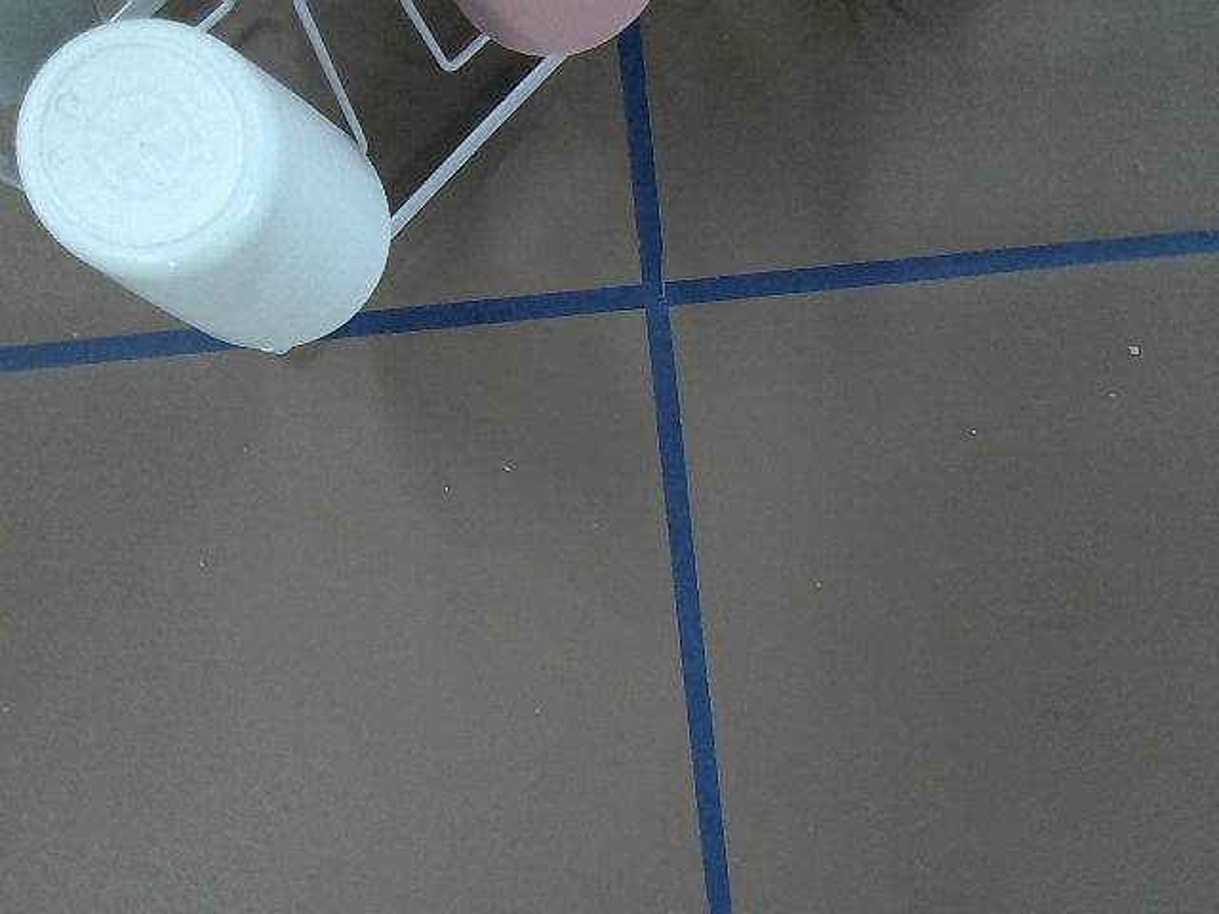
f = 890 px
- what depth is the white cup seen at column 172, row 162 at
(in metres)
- It's about 0.193 metres away.
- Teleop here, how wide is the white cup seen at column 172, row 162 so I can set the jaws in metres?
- I'd put it at 0.058 metres.
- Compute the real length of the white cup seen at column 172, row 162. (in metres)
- About 0.098 metres, I think.
